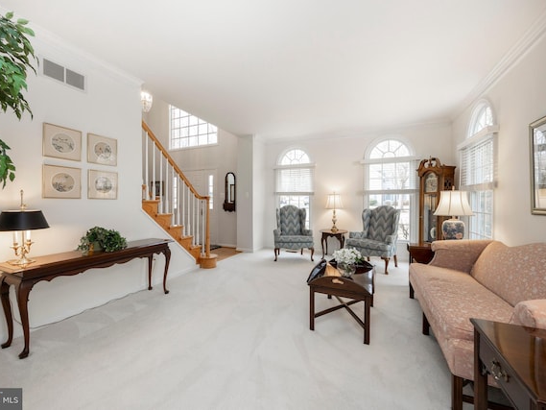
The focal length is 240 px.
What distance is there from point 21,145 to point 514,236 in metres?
4.84

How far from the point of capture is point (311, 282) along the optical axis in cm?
233

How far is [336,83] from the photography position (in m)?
3.20

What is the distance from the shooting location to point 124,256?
2.56 m

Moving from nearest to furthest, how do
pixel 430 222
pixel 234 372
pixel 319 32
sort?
pixel 234 372
pixel 319 32
pixel 430 222

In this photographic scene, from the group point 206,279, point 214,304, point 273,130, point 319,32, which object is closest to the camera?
point 319,32

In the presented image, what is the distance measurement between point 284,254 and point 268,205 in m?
1.41

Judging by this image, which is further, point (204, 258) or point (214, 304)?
point (204, 258)

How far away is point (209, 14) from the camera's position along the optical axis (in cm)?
203

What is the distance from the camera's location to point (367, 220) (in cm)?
471

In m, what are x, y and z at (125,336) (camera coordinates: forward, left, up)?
(2.12, 1.32, -1.17)

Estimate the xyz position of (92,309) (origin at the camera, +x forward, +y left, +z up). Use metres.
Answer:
(2.61, 2.00, -1.16)

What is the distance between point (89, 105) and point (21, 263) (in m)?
1.76

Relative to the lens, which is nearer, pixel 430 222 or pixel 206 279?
pixel 206 279

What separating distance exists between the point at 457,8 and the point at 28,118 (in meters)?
3.81

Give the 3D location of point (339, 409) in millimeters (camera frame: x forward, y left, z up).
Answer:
(1436, -382, -1192)

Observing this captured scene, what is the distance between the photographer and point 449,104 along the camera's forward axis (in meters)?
3.92

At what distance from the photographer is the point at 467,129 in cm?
380

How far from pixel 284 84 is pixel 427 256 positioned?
287 centimetres

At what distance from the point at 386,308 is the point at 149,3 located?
12.1 ft

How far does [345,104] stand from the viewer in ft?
12.7

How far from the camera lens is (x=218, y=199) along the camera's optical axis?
6.50 meters
